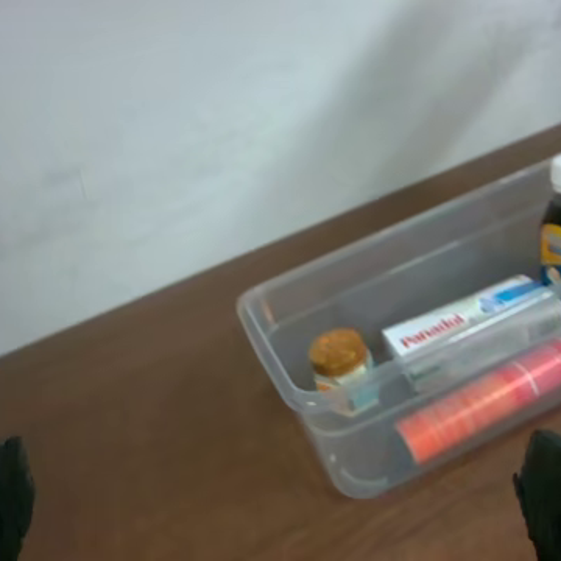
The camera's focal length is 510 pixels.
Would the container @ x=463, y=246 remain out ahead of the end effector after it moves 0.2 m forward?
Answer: yep
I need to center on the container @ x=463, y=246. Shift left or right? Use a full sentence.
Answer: To reach the container @ x=463, y=246, the hand has to go right.
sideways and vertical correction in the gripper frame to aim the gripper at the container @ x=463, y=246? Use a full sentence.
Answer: To center the container @ x=463, y=246 on the tool axis, the gripper moves 0.145 m to the right and 0.077 m down.
